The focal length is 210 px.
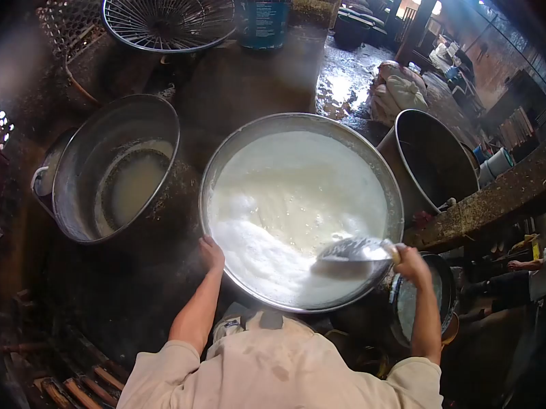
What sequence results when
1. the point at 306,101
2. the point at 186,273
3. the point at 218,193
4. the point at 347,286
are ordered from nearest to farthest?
the point at 347,286 < the point at 218,193 < the point at 186,273 < the point at 306,101

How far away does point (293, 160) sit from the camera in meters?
0.878

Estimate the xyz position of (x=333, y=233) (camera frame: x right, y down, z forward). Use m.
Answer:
(0.233, 0.110, 0.783)

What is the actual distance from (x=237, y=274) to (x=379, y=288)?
557 millimetres

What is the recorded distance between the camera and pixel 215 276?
0.518 meters

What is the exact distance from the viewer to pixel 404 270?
42.6 centimetres

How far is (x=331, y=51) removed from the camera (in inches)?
92.82

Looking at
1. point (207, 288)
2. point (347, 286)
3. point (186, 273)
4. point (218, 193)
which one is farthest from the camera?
point (186, 273)

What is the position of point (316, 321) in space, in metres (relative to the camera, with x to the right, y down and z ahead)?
(0.298, 0.792, 1.253)

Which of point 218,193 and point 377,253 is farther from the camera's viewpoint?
point 218,193

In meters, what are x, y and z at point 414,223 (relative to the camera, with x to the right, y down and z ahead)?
(0.746, 0.097, 0.922)

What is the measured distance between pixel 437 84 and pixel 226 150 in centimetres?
427.5

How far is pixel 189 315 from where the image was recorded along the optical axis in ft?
1.218

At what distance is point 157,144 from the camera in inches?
42.80

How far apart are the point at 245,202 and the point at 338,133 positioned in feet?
1.703

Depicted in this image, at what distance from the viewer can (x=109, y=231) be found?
0.926 metres

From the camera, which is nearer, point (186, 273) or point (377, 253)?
point (377, 253)

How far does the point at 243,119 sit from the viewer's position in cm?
130.8

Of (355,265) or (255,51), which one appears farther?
(255,51)

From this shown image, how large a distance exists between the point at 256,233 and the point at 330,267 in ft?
0.955

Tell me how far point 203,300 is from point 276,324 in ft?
0.592

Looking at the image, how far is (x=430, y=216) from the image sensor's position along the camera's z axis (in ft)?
2.578

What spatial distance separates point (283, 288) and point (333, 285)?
6.87 inches
